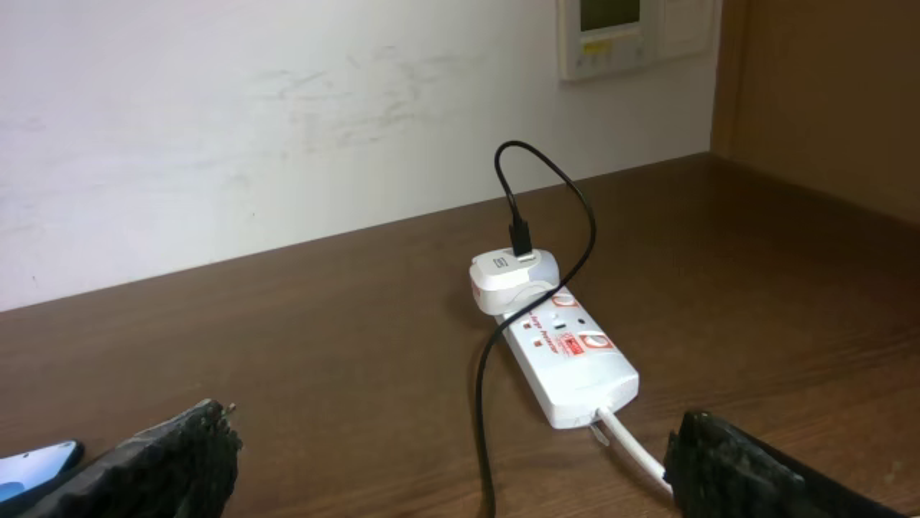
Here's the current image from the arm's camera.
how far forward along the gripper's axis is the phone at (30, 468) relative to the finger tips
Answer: Approx. 6.2 in.
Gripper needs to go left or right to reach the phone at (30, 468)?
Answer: Left.
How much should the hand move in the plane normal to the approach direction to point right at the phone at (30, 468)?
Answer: Left by 11.6 in; down by 7.7 in.
